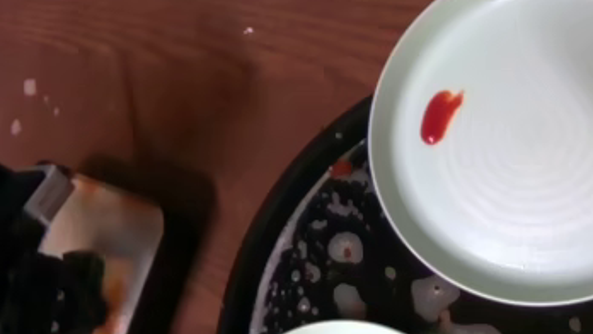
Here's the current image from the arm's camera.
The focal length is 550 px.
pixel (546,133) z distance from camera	30 centimetres
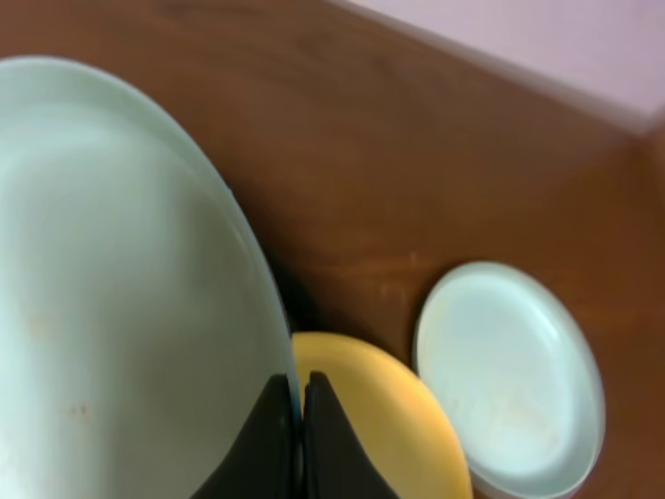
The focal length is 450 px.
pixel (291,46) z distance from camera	47 centimetres
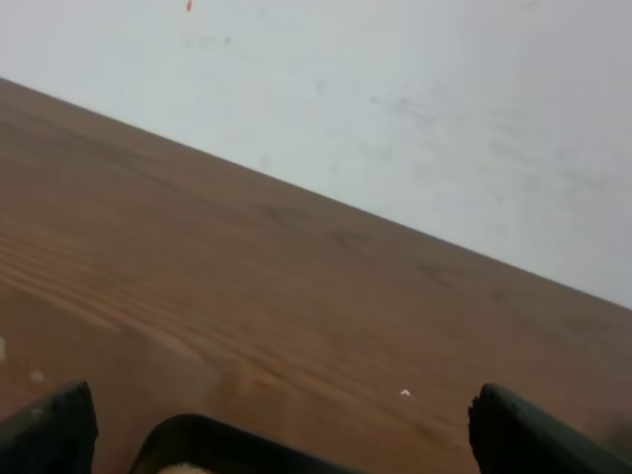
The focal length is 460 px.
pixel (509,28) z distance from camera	50 centimetres
